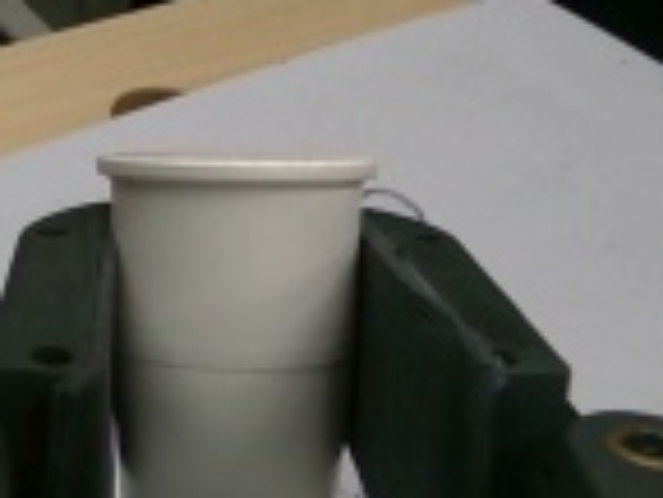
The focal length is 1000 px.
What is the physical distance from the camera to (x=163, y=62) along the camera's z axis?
499mm

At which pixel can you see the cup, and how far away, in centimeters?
(237, 426), 9.2 centimeters

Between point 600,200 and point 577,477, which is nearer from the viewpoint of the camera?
point 577,477

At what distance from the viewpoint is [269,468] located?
0.094 m

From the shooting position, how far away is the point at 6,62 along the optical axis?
467 mm

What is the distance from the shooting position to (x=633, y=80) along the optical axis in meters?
0.551

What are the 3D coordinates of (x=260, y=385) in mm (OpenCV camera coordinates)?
(-7, 12, 92)

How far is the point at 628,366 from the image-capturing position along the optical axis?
15.01 inches

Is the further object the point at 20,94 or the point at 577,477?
the point at 20,94

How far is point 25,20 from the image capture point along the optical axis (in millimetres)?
1573

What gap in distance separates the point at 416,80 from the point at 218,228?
16.49 inches

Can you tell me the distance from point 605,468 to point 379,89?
1.380 ft

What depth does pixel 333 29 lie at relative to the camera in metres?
0.562

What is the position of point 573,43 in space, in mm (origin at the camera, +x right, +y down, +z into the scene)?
(125, -108, 565)

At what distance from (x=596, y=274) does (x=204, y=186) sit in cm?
35.0

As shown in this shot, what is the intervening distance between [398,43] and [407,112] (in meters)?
0.062

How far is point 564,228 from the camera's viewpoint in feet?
1.428
